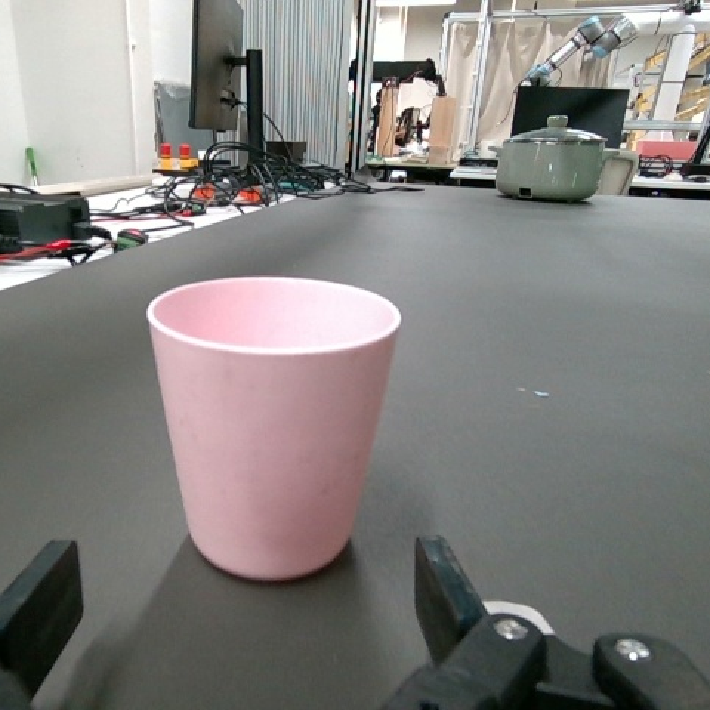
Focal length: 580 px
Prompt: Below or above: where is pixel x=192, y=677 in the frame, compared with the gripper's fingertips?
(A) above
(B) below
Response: (B) below

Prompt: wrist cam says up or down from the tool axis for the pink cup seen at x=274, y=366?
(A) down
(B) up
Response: (B) up

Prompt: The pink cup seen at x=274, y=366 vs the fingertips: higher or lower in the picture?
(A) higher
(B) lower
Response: (A) higher

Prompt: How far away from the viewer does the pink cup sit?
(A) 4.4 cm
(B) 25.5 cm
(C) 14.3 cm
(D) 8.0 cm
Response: (C) 14.3 cm

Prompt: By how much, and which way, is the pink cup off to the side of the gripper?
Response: Right 0.7 cm.

